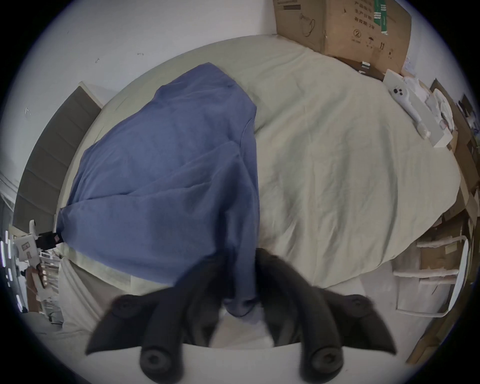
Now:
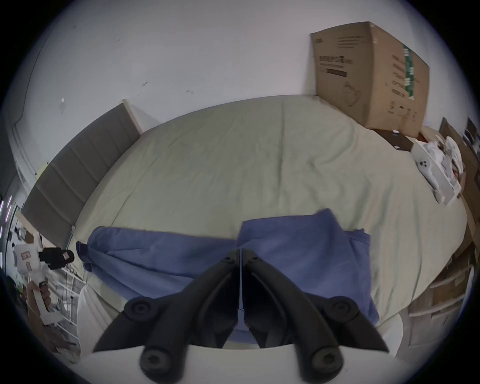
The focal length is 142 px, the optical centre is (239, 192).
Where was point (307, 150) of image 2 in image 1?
[231, 72]
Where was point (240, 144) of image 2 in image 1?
hidden
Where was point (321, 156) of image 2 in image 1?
[245, 73]
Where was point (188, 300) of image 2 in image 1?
on the gripper
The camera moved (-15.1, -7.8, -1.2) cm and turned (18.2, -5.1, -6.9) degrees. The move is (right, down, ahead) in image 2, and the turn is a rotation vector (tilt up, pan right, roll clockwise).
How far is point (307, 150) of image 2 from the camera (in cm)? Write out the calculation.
Match in image 1: (231, 72)
Lens distortion: too large to triangulate
Estimated depth ≈ 35.6 cm
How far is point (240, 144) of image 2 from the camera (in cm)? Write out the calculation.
Match in image 1: hidden, so can't triangulate
Estimated depth ≈ 43.7 cm
